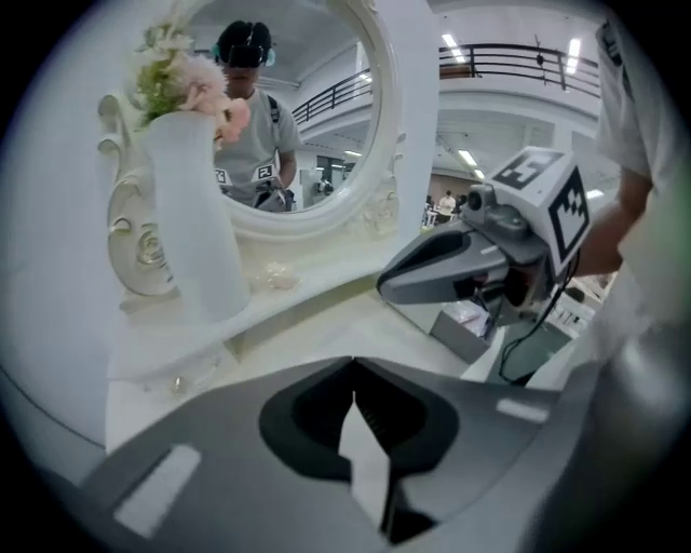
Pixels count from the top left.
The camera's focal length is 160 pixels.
Comparing how far the spot at [389, 172] and the spot at [456, 331] are from the camera, the nearer is the spot at [456, 331].
From where the picture was taken, the spot at [478, 281] is about nine centimetres away.
A straight line from the spot at [280, 317] to the spot at [389, 172] would be forty-five centimetres long.
Of the spot at [483, 292] and the spot at [280, 317], the camera is closer to the spot at [483, 292].
The distance between the camera and the spot at [290, 227] comes out to twenty-nine centimetres.
Looking through the camera, the spot at [341, 239] is about forty centimetres away.
The spot at [290, 227] and the spot at [478, 281] are twenty-nine centimetres apart.
